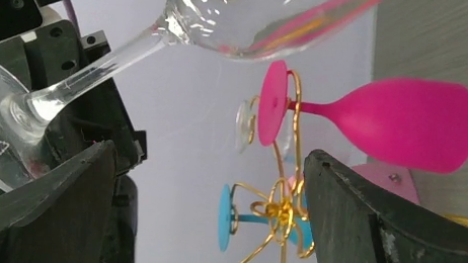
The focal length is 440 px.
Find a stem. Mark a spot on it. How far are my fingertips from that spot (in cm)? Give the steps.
Where the fingertips would meet: at (207, 158), depth ~ 14.9 cm
Stem: at (48, 99), depth ~ 18.6 cm
Forward = object depth - fingertip depth = 18.6 - 14.9 = 3.7 cm
Right of the fingertips ~ -6.8 cm
Down from the fingertips ~ -2.1 cm
Total distance = sqrt(forward**2 + right**2 + down**2) = sqrt(3.7**2 + (-6.8)**2 + (-2.1)**2) = 8.0 cm
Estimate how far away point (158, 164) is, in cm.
83.8
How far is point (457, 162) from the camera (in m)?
0.361
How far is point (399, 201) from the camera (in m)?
0.096
